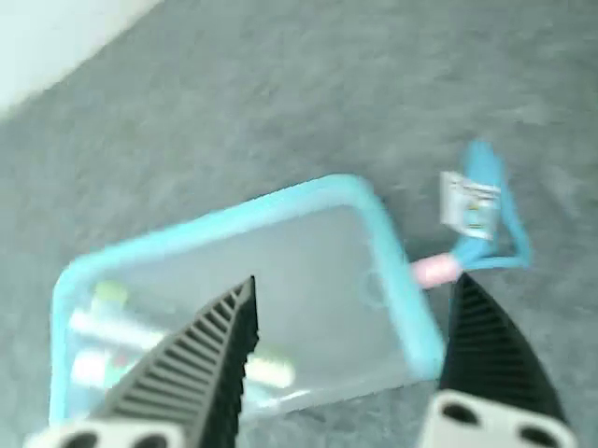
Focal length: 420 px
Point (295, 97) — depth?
286 mm
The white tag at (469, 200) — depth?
241 mm
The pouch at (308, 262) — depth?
247 mm
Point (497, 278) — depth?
226 mm
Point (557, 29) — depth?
264 mm
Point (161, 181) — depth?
286 mm
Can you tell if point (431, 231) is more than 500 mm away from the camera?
no
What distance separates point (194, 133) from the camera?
293 mm
